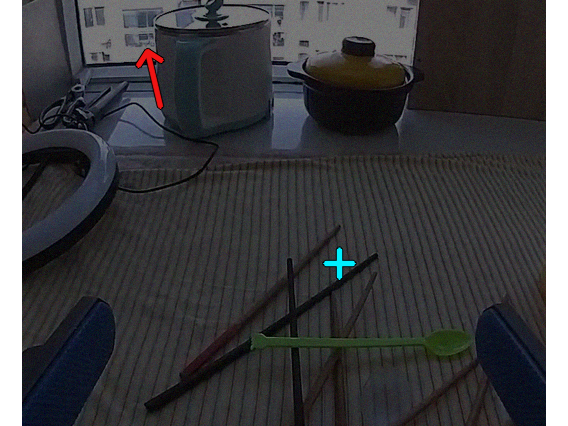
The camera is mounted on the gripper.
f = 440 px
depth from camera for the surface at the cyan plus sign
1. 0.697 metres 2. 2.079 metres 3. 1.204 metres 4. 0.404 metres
4
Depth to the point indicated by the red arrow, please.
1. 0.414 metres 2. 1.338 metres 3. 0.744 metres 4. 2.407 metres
3
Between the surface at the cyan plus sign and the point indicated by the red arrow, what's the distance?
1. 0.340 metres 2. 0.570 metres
2
